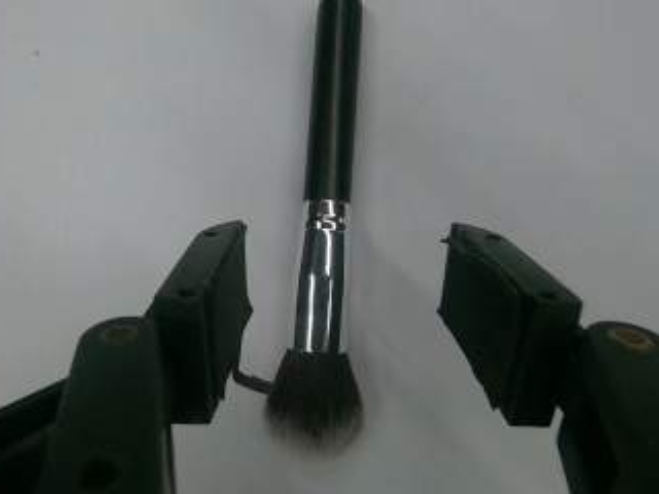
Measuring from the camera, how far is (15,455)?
0.060 metres

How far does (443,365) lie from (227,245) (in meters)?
0.106

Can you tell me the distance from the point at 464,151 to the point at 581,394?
0.115m

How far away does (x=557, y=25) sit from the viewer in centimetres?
17.4

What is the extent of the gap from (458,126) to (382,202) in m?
0.041

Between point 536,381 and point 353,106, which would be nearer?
point 536,381

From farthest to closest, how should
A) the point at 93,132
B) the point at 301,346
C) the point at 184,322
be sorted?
the point at 93,132
the point at 301,346
the point at 184,322

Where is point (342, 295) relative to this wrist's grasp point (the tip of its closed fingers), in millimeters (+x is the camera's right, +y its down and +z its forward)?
(0, 8, 37)

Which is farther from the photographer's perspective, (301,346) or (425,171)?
(425,171)

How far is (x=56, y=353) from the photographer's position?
0.162m

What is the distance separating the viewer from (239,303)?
0.328ft

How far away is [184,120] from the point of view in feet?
0.551

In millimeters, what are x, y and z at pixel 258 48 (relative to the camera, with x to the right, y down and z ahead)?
(-27, -76, 170)

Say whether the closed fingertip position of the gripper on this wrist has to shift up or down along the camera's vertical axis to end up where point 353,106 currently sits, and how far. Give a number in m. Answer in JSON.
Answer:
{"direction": "up", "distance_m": 0.058}

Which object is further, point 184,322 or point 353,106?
point 353,106

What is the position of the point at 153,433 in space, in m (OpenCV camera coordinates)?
(-0.021, 0.022, 0.052)

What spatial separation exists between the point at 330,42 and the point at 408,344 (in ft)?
0.366

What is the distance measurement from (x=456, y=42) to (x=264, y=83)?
75 mm

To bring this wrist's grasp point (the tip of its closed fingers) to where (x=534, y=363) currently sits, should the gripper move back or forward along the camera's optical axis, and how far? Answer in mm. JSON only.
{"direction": "back", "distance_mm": 34}

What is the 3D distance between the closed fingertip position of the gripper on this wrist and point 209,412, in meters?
0.048

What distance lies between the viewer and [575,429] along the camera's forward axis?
0.236ft

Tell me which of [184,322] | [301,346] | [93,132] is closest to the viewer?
[184,322]

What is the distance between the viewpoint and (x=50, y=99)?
167 mm

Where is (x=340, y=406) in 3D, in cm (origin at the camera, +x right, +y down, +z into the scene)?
(0.3, 5.0, 14.1)

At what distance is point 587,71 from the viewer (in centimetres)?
17.3

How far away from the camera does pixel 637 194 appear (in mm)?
171

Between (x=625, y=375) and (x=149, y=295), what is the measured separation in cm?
14.8
